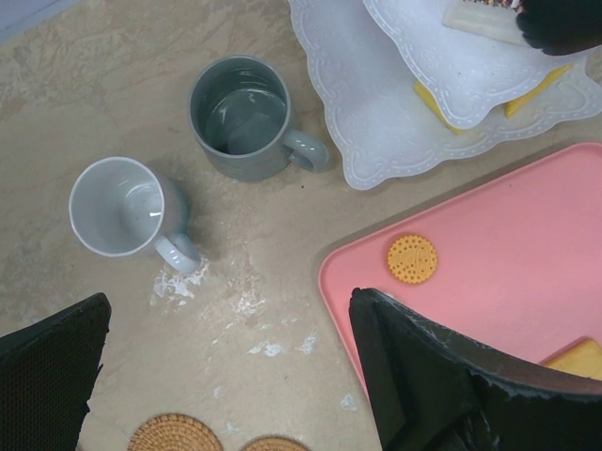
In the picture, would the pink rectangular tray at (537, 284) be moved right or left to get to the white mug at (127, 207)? left
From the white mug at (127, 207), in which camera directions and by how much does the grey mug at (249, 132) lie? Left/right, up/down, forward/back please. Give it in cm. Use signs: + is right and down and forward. [13, -8, -1]
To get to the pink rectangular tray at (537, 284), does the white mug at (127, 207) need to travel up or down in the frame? down
